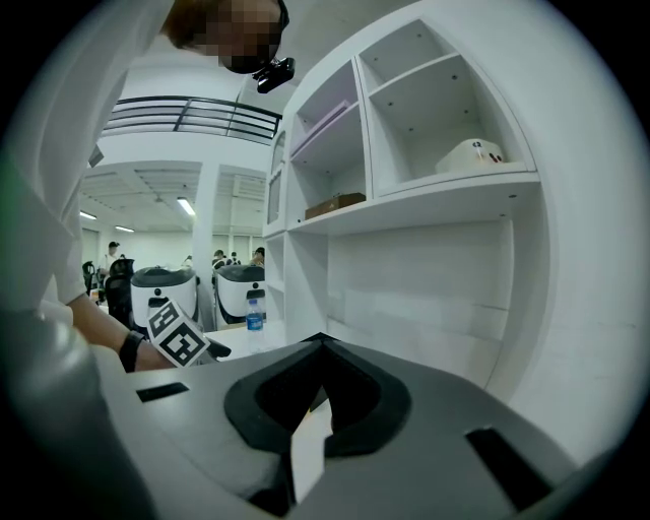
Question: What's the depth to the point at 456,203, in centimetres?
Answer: 22.9cm.

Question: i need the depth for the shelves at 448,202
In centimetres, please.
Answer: 23.2cm.

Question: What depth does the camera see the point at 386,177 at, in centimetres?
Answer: 31.0cm.

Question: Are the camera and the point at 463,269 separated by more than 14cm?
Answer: Yes.

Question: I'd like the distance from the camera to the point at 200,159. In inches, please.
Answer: 55.0in.

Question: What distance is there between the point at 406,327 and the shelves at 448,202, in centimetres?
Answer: 42.6cm.

